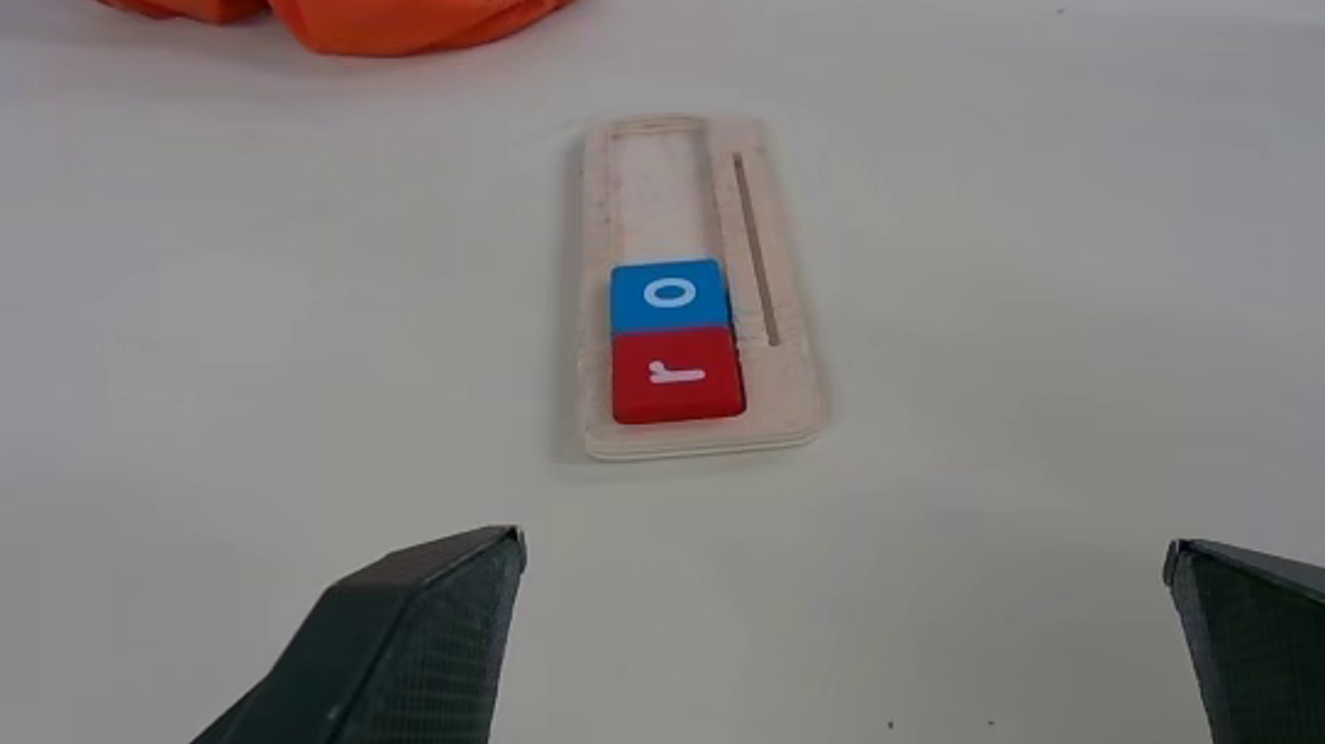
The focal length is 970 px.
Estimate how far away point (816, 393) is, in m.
0.265
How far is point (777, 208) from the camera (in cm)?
33.0
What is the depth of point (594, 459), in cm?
25.3
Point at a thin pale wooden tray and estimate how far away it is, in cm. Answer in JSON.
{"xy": [679, 186], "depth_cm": 34.3}
